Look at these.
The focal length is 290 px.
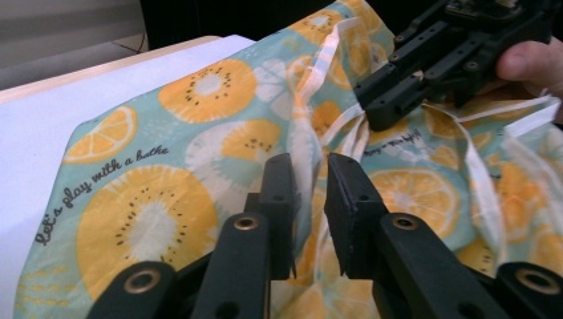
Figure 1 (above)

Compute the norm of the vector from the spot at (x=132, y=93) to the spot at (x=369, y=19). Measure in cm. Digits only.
28
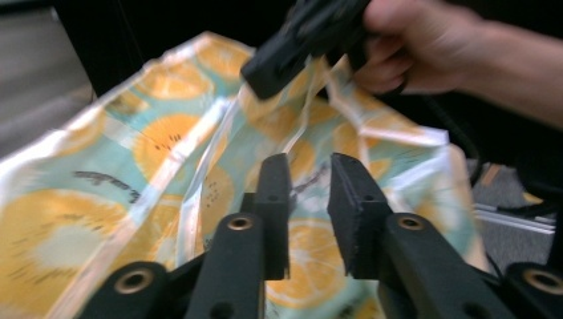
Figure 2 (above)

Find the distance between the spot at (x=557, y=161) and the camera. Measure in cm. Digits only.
34
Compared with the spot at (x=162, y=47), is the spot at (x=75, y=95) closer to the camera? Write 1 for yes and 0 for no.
0
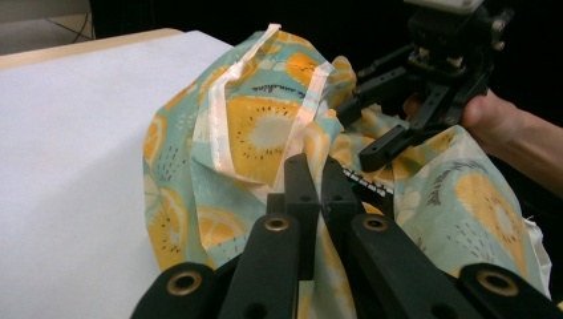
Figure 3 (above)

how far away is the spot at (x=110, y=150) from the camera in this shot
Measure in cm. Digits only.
26
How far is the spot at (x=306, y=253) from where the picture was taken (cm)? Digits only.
8
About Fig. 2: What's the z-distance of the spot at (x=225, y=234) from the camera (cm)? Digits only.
7
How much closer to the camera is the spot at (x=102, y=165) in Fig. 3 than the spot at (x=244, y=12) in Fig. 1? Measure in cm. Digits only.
108
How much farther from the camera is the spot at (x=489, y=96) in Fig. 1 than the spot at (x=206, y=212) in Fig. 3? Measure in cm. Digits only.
10
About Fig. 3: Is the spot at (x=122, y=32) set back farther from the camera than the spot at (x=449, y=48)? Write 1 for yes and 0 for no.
1
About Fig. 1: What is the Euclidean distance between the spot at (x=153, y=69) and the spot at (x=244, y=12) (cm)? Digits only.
108
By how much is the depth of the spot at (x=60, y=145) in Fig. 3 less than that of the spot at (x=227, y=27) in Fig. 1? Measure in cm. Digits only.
116
